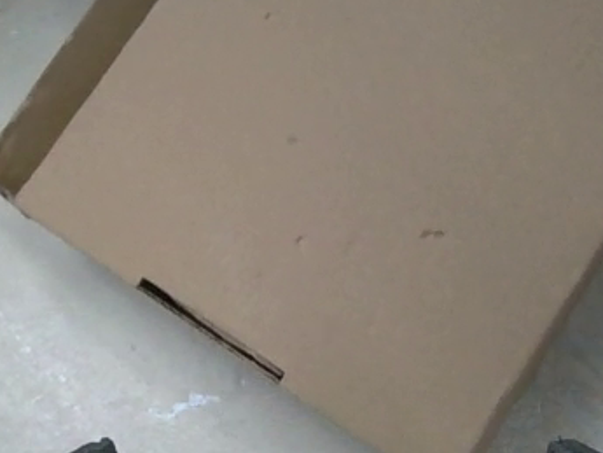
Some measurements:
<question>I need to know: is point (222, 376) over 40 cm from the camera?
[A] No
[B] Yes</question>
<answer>A</answer>
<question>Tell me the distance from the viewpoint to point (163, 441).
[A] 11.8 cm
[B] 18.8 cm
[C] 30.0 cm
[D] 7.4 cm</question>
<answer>C</answer>
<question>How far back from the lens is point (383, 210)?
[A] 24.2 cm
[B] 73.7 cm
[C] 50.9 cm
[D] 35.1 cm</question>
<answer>A</answer>
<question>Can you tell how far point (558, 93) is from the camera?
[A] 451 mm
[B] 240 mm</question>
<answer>B</answer>
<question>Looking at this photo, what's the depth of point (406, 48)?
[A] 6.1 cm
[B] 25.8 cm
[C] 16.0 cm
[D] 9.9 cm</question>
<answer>B</answer>
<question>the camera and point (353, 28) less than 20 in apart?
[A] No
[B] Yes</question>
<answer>B</answer>
